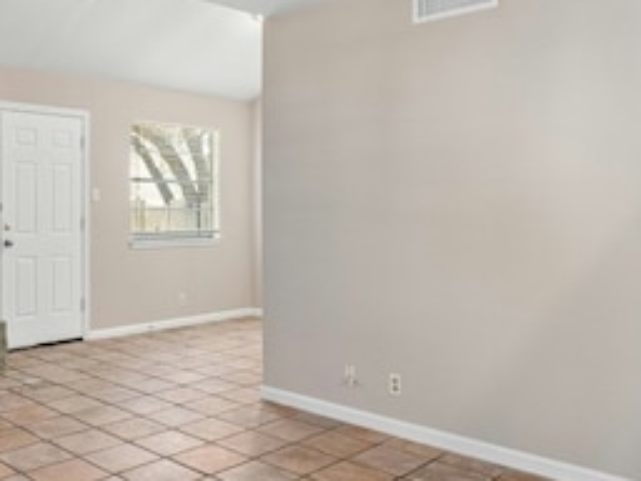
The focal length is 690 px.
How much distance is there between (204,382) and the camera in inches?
194

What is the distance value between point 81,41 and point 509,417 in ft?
14.4

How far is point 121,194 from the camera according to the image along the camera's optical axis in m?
6.64

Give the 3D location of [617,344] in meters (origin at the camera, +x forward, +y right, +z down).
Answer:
(3.22, 1.22, 0.44)

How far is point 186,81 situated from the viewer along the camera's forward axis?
6989 mm

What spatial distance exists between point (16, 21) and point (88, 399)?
2.89 meters

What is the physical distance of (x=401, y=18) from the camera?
3.82 meters

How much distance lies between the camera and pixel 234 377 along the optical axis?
5.10 m

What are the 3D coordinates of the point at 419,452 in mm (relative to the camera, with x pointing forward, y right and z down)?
(3657, 466, 1070)

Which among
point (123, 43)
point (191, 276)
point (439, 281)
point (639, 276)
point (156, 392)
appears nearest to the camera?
point (639, 276)

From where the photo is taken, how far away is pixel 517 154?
3.46 m

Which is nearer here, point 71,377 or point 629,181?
point 629,181

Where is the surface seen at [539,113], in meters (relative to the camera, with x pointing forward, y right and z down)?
(3.39, 0.96, -0.58)

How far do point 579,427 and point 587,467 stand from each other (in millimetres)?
173

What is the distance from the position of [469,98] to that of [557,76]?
41 centimetres

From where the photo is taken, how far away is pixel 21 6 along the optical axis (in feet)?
15.7

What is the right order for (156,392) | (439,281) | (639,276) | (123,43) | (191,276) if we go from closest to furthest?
1. (639,276)
2. (439,281)
3. (156,392)
4. (123,43)
5. (191,276)

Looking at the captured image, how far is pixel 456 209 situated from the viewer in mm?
3659

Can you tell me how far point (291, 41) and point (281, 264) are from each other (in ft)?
4.51

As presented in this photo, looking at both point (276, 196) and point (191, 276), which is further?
point (191, 276)

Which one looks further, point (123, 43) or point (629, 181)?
point (123, 43)

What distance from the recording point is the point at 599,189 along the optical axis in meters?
3.24

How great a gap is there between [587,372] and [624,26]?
1.48 meters
